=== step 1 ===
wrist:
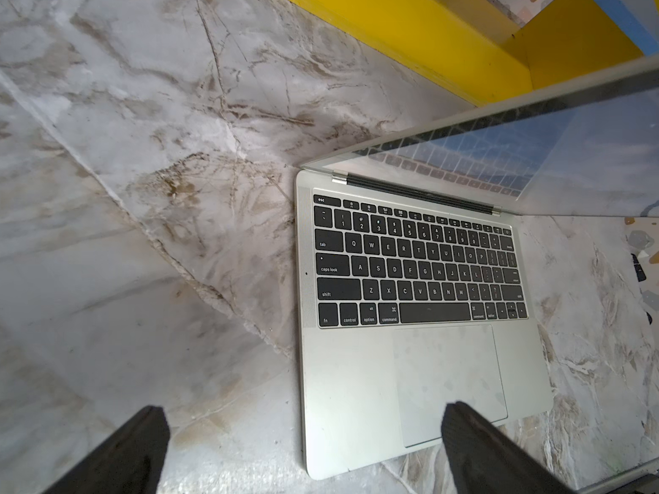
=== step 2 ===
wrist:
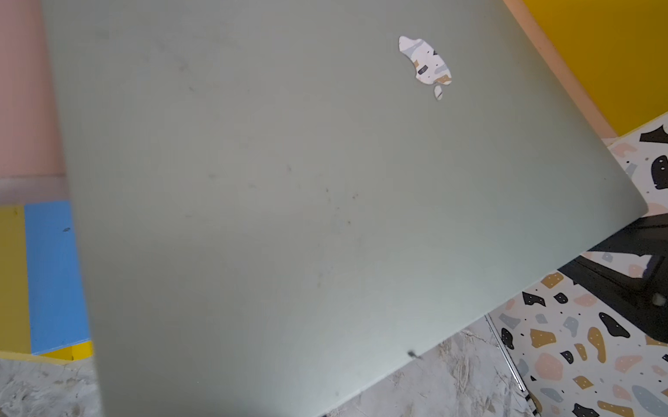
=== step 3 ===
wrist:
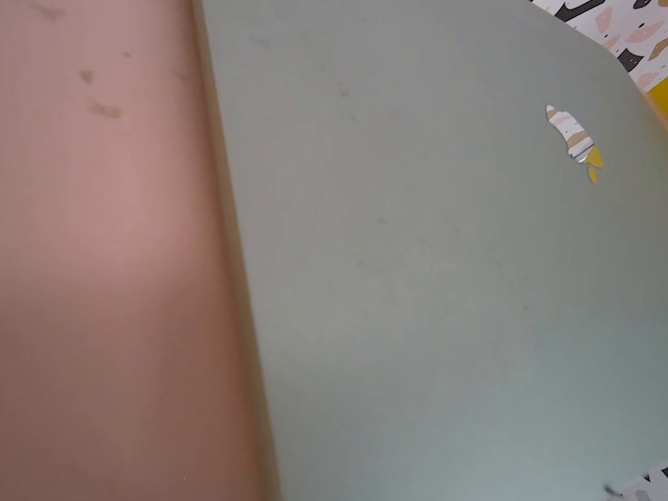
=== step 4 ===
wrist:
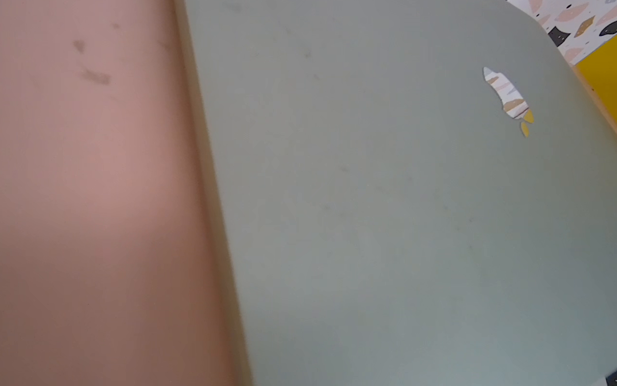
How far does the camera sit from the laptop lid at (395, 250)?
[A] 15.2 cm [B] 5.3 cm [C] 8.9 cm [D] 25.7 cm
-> [C]
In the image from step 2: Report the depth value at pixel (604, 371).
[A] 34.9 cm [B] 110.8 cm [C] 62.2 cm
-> [C]
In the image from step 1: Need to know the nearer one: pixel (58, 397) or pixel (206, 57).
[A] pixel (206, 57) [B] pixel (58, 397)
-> [B]
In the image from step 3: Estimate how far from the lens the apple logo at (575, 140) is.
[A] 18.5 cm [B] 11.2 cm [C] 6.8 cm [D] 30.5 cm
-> [A]
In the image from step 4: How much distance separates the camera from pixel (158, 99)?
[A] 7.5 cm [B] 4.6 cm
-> [A]
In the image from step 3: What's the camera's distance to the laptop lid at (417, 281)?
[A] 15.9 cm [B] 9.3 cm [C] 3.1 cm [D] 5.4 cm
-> [B]
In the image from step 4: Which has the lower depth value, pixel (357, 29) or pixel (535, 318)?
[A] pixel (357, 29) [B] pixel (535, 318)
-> [B]
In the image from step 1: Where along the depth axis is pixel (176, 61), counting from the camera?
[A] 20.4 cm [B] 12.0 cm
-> [A]
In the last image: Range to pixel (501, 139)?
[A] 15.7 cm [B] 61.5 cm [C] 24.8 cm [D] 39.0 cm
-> [A]
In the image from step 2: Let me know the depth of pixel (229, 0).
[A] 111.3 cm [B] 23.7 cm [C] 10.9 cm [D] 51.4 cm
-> [C]
